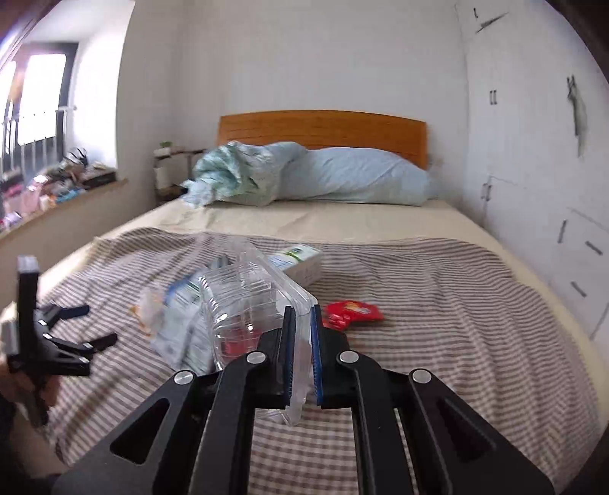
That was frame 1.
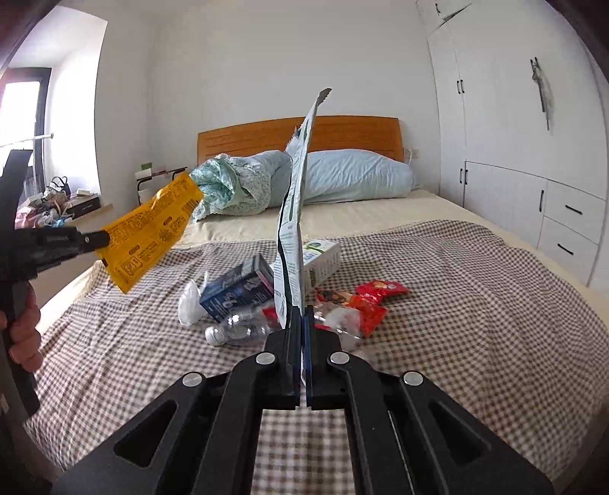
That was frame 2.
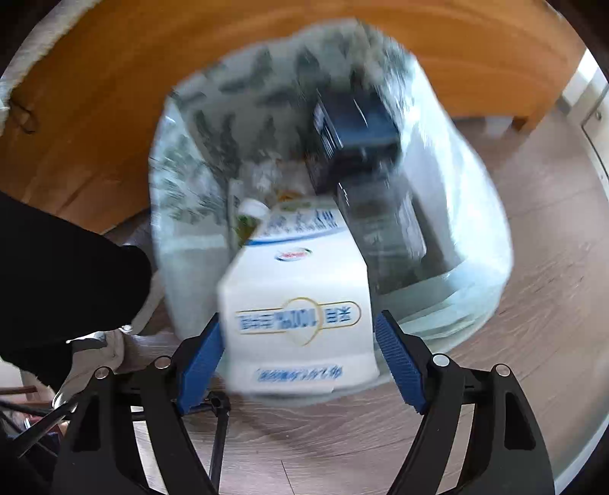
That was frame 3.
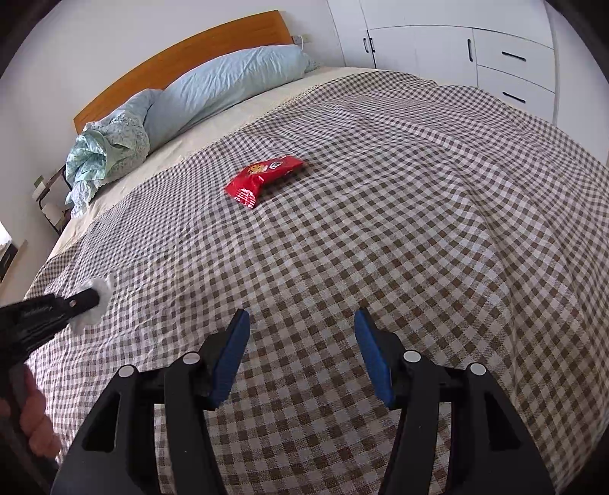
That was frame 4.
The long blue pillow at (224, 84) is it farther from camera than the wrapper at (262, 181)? Yes.
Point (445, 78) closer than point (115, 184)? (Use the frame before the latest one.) Yes.
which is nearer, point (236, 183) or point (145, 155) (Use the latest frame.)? point (236, 183)
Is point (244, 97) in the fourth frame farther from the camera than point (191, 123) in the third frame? Yes.
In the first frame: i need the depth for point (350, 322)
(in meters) 0.40
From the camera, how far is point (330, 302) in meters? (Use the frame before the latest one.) 0.10
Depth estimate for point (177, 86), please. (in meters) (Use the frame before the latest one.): 0.17
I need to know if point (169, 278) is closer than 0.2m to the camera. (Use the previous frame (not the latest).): Yes.
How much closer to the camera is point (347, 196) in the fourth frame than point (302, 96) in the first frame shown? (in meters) 1.39
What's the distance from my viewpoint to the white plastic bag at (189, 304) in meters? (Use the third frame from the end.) 0.35
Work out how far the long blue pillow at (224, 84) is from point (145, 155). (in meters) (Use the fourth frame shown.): 0.45
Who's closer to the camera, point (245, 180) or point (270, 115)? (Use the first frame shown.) point (245, 180)
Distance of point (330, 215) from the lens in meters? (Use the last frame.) 0.21
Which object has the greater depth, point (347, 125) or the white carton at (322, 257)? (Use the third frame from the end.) point (347, 125)
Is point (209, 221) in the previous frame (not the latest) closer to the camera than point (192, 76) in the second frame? Yes.
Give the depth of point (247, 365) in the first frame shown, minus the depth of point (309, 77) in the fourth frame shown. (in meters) -0.79
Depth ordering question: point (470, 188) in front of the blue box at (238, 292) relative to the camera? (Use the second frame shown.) No.
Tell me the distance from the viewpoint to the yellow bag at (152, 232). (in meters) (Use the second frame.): 0.26
